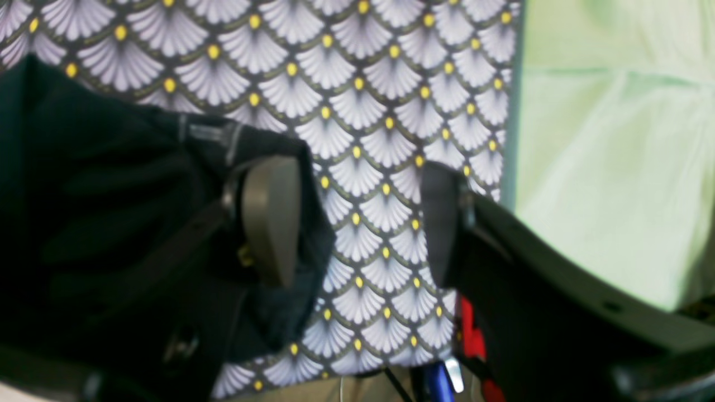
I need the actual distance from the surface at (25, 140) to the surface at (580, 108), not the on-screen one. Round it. About 13in, straight-line.
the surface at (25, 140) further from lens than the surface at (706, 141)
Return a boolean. False
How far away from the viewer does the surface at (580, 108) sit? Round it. It's roughly 9in from the lens.
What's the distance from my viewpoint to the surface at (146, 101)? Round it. The camera is 6in from the surface at (146, 101).
